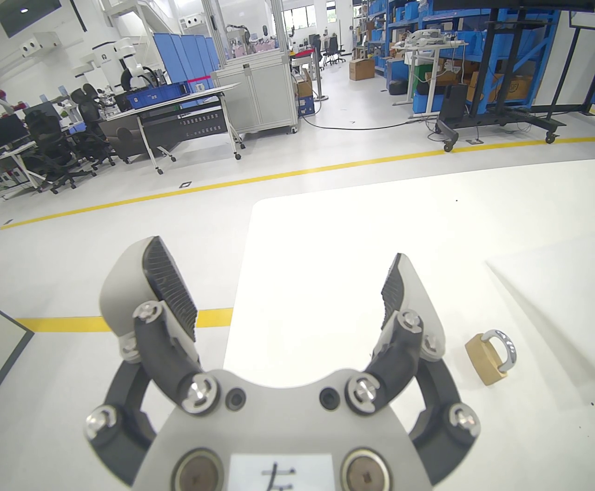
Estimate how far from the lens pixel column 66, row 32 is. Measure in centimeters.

It's about 338.9 cm away.

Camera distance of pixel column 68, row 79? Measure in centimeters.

Maybe 363.4 cm.

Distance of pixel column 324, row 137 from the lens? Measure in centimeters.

The camera is 262.4 cm from pixel column 324, row 137.

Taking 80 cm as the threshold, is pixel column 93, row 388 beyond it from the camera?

Yep

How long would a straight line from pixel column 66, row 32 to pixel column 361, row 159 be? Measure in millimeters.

Around 5752 mm.

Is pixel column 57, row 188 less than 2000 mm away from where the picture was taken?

Nope

